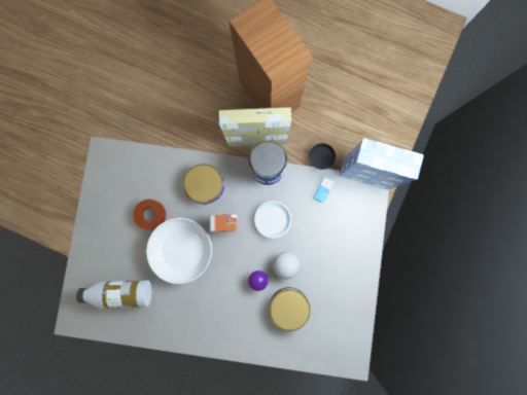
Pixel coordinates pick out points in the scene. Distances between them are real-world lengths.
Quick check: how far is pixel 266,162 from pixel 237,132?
About 3.1 inches.
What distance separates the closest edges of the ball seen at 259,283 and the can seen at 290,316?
About 0.9 inches.
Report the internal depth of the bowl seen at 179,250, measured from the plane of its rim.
About 1.2 inches.
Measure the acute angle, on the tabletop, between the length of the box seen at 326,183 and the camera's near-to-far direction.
About 33 degrees.
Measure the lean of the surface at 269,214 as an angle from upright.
About 89 degrees.
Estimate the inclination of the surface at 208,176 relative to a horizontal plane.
About 0 degrees.
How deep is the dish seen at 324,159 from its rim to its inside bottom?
About 0.7 inches.
